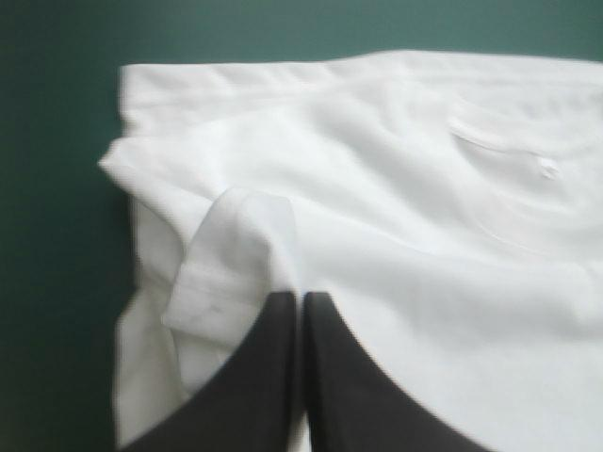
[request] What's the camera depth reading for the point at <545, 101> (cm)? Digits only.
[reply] 32.5
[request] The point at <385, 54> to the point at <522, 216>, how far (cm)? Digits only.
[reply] 13.4
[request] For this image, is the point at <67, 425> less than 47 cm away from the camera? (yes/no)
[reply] Yes
